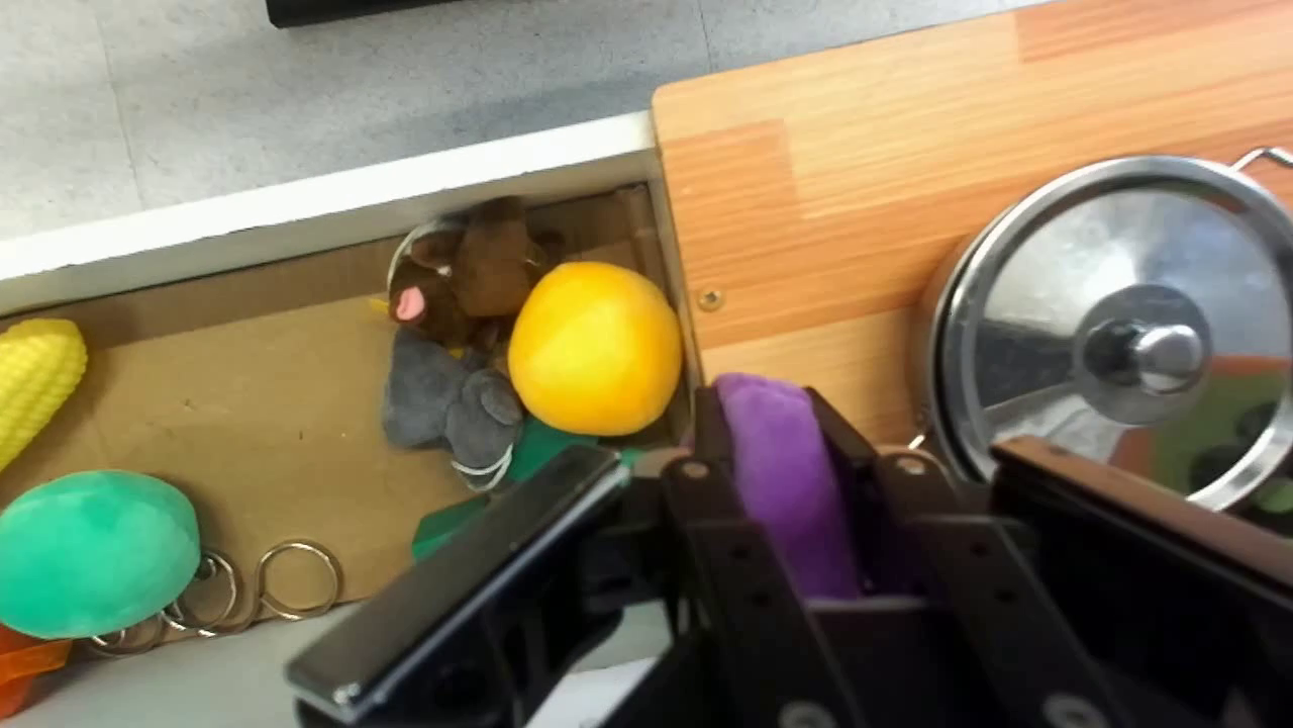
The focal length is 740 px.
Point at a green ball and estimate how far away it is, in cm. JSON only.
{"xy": [101, 527], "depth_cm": 26.9}
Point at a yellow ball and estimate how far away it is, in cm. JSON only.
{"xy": [594, 352], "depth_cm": 25.3}
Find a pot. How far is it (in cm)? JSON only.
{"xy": [1102, 342], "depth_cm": 19.2}
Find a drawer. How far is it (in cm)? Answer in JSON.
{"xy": [217, 291], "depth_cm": 30.6}
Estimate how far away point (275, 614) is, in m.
0.321
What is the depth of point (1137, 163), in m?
0.190
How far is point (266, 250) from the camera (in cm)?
27.5
